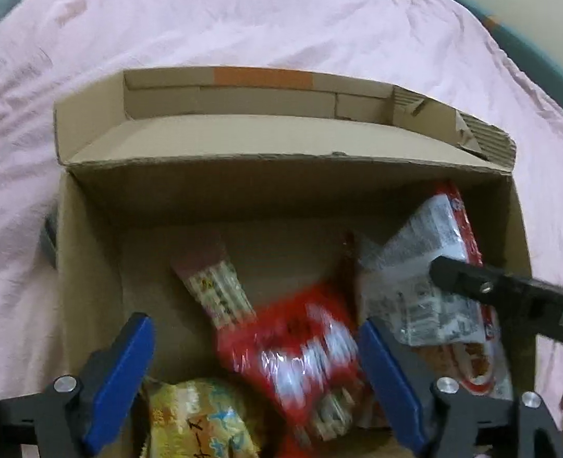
how far between pixel (x=374, y=377) and pixel (x=462, y=282)
(in mm)
Answer:
About 90 mm, straight-line.
What's the camera depth reading for pixel (x=374, y=377)? (in mm)
Answer:
Somewhere near 95 mm.
Tell me how far into the scene pixel (x=462, y=282) sits, measured from the camera. (in mm)
Answer:
Maybe 153 mm.
What's the distance from my viewpoint to pixel (x=108, y=96)? (in mm)
Answer:
That's 196 mm.
